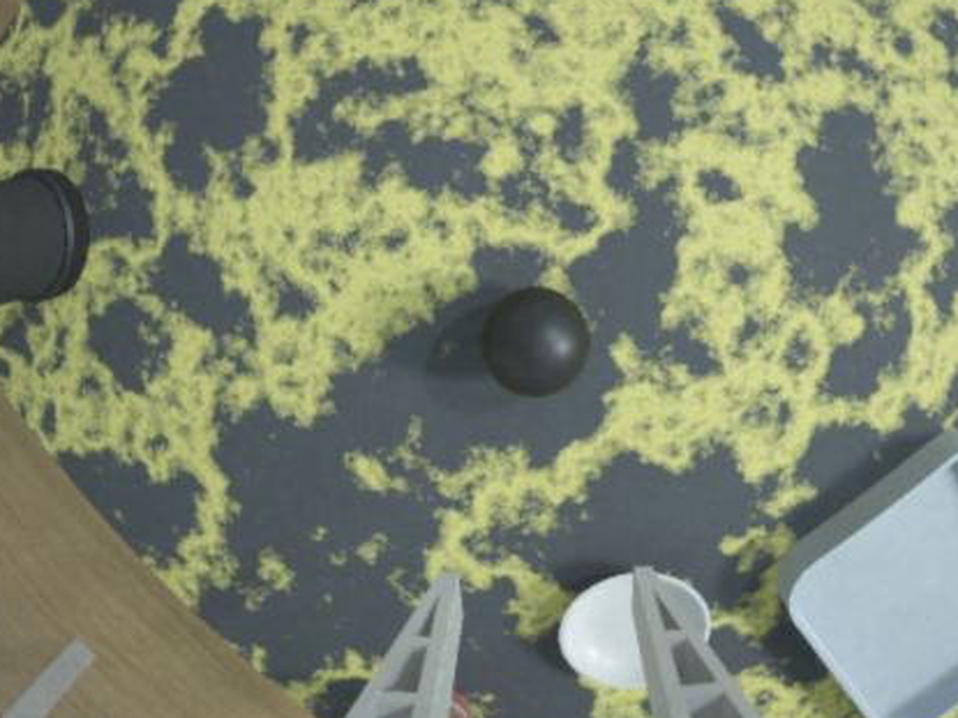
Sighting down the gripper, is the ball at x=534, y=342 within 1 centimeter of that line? No
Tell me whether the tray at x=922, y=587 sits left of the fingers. No
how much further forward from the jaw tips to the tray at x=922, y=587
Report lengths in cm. 20.6 centimeters
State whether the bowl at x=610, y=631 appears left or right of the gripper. Right
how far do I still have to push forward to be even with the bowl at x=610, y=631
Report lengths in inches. 8.3 inches
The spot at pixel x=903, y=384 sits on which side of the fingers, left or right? Right
